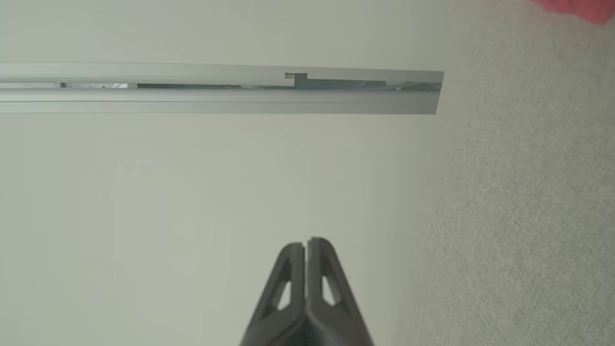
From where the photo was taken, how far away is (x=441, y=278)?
341mm

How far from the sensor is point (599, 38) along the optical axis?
18.4 centimetres

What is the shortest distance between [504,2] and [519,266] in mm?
165

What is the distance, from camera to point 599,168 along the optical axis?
17.6 centimetres

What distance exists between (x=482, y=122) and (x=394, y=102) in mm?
425

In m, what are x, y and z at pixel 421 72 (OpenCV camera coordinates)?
(0.179, -0.158, 0.685)

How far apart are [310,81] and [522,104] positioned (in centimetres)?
47.5

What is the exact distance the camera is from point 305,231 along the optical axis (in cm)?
77.3

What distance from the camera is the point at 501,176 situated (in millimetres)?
258

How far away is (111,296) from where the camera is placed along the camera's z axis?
0.803 m

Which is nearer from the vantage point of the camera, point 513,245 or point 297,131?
point 513,245

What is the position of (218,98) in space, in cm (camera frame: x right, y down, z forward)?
(-14.4, -11.8, 68.7)

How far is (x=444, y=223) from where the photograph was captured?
1.123ft

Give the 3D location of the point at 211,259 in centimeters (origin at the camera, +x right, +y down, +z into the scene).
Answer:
(-18.5, 16.4, 78.7)

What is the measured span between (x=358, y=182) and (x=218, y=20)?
344 millimetres

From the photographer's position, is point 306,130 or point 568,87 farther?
point 306,130

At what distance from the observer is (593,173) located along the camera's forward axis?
179 millimetres

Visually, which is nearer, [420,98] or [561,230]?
[561,230]

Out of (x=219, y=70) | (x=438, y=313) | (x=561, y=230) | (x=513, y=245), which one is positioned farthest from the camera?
(x=219, y=70)

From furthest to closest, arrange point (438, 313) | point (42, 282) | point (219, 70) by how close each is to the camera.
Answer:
point (42, 282)
point (219, 70)
point (438, 313)

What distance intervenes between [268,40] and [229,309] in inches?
20.28

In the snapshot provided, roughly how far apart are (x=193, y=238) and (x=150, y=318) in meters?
0.210

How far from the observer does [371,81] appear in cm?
69.2
